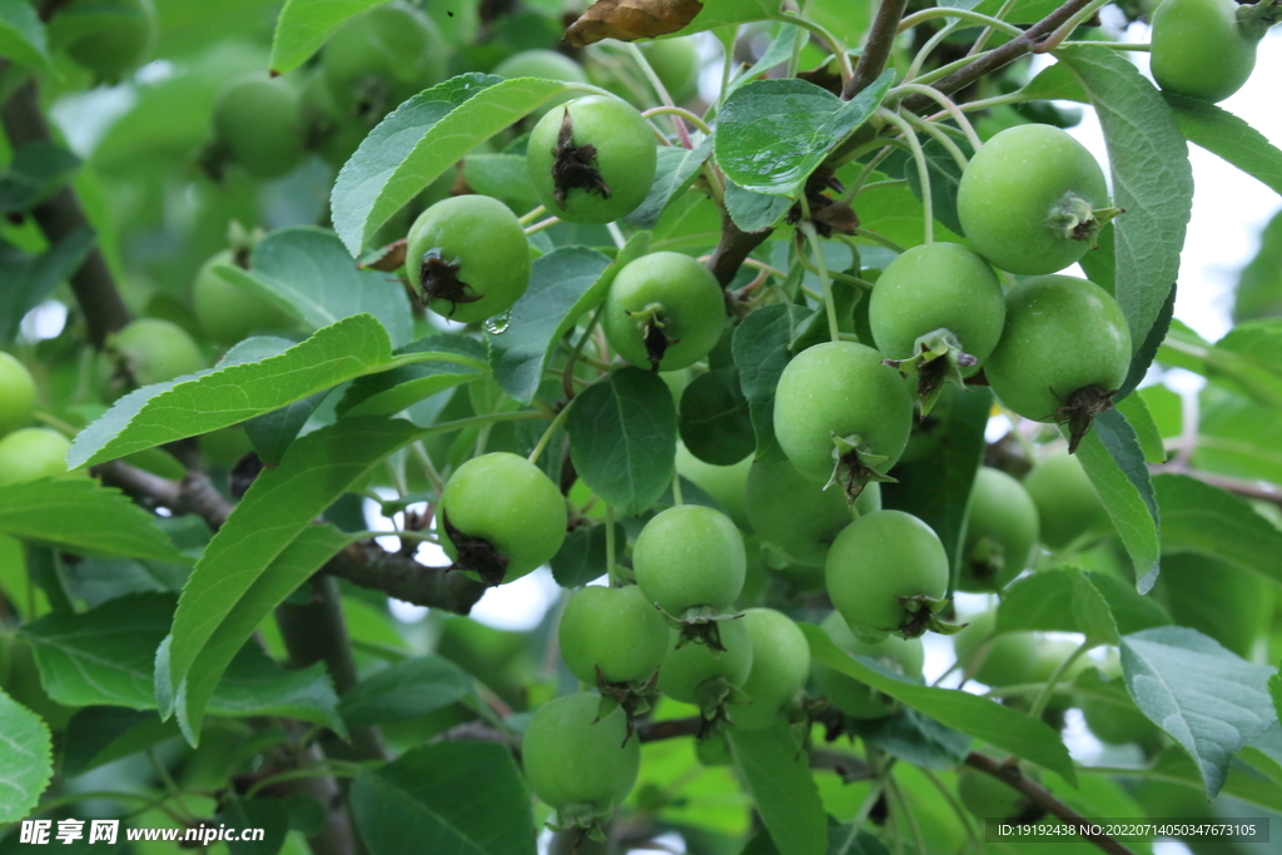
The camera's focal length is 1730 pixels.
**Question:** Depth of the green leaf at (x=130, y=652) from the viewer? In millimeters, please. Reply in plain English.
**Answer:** Somewhere near 358 millimeters.

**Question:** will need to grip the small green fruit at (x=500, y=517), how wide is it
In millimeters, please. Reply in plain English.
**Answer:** About 23 millimeters.

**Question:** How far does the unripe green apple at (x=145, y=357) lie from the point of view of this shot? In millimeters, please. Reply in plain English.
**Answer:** About 455 millimeters from the camera.

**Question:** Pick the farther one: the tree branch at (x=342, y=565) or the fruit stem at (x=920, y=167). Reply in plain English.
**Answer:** Looks like the tree branch.

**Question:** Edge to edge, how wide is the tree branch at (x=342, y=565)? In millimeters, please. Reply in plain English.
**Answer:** Just about 9 millimeters.

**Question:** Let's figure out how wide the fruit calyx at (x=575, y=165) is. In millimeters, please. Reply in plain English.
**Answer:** Just about 7 millimeters.

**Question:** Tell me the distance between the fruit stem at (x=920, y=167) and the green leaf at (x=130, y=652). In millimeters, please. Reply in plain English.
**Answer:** About 191 millimeters.

